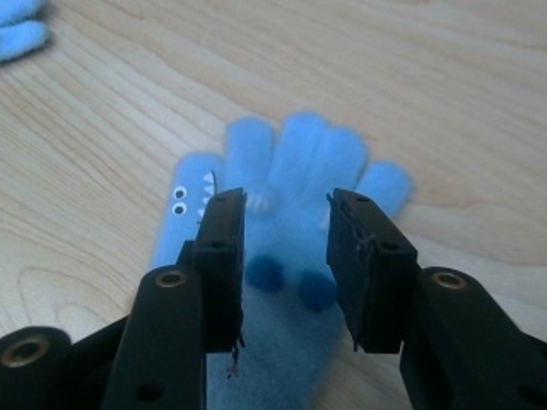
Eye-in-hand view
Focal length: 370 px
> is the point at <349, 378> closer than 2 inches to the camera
no
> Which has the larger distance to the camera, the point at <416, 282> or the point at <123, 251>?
the point at <123, 251>
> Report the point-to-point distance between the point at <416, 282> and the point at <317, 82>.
5.0 inches
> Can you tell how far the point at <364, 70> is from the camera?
7.1 inches
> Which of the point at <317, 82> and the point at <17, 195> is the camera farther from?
the point at <317, 82>
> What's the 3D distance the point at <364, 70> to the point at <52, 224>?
6.1 inches
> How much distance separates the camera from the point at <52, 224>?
5.7 inches
